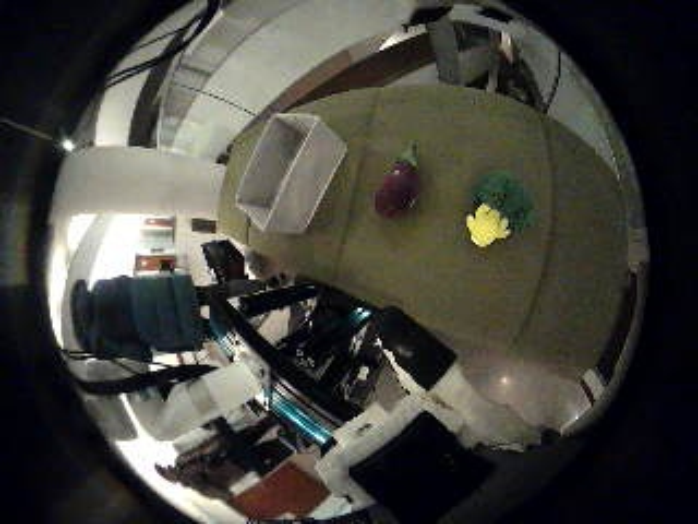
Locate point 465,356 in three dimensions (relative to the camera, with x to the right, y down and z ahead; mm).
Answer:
(644, 541, 681)

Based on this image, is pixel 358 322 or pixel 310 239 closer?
pixel 358 322

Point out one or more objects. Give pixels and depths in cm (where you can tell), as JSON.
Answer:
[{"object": "white open container", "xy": [286, 169]}, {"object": "purple toy eggplant", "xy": [398, 186], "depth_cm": 31.6}, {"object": "olive table", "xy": [456, 284], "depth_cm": 35.1}, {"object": "dark chair", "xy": [142, 311]}]

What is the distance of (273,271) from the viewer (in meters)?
1.377

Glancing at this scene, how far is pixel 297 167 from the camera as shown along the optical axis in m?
0.372

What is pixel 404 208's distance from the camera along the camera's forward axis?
13.28 inches

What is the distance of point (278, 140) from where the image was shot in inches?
18.79

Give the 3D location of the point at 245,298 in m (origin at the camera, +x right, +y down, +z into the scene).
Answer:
(-0.295, 0.116, 0.419)

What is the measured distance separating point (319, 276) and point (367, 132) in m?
0.503

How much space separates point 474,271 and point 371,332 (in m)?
0.406

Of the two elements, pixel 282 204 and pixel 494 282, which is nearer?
pixel 494 282

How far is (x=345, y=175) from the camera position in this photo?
486 mm

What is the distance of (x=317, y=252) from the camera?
21.61 inches

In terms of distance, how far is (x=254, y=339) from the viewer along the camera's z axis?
0.332 m

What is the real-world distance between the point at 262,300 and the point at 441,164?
2.051 feet

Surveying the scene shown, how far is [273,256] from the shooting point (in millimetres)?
668

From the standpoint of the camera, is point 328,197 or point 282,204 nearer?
point 282,204

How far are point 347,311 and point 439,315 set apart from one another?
349 mm
